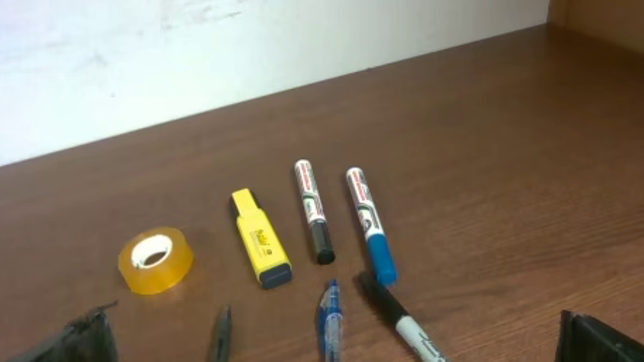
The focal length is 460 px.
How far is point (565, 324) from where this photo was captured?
0.300ft

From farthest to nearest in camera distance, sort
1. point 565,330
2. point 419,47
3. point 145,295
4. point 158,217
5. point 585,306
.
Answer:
1. point 419,47
2. point 158,217
3. point 145,295
4. point 585,306
5. point 565,330

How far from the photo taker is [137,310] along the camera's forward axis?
342 mm

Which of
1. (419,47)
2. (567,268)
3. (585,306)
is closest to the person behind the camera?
(585,306)

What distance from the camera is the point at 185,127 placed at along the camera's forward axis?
58.8 cm

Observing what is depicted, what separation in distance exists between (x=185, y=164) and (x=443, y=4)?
0.42 m

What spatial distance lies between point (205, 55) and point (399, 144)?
0.28 metres

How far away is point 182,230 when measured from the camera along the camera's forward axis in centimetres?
41.3

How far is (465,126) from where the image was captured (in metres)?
0.48

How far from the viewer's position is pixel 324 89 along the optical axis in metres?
0.62

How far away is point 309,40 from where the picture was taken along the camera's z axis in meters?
0.61

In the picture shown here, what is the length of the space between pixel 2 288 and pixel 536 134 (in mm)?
502

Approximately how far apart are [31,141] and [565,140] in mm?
612

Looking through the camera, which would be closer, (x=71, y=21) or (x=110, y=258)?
(x=110, y=258)

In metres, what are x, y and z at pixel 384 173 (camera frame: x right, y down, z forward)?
(0.060, -0.007, 0.434)

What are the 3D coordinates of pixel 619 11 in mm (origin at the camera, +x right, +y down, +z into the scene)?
(401, -228, 588)

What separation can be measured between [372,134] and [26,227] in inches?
14.16

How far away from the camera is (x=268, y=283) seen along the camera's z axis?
1.095ft

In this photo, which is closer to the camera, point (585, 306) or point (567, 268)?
point (585, 306)

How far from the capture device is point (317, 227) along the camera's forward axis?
362 millimetres

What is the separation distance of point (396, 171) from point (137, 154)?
0.31 meters

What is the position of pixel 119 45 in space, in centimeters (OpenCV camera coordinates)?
(-23.8, -16.0, 54.3)

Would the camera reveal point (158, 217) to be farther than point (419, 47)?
No
